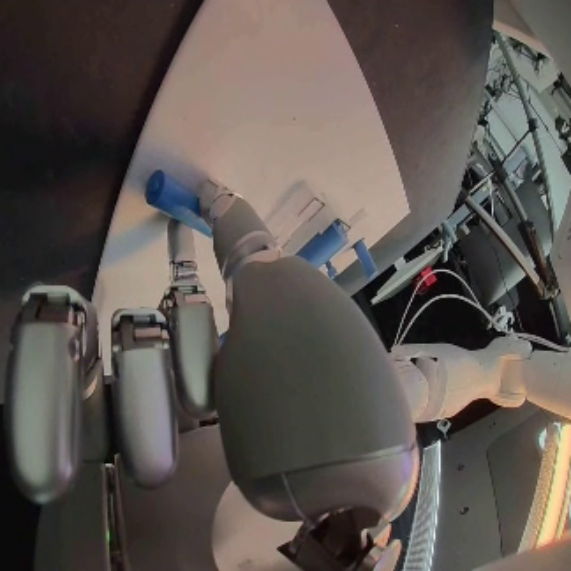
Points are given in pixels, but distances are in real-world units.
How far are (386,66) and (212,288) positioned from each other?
0.650ft

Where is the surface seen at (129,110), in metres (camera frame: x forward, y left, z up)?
(0.068, 0.057, 0.055)

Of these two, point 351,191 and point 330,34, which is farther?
point 351,191

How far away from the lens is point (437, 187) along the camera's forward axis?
1.201 feet

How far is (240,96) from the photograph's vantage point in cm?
8.8

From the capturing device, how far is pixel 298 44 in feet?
0.270

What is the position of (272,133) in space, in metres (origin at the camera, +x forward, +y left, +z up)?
(0.113, 0.005, 0.063)

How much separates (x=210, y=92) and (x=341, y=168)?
4.62 inches

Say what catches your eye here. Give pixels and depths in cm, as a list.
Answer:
- board (277,94): 9.7 cm
- peg (177,191): 9.9 cm

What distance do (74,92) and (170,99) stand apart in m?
0.036

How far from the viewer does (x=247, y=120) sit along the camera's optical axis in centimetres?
10.0

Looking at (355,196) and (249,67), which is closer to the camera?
(249,67)

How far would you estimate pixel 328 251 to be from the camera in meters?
0.203

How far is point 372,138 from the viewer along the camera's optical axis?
164 millimetres

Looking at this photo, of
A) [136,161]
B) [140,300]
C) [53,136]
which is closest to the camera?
[53,136]

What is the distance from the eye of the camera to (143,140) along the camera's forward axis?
0.077 m

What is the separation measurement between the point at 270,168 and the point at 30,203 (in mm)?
127

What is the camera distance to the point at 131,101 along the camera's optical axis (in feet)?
0.215
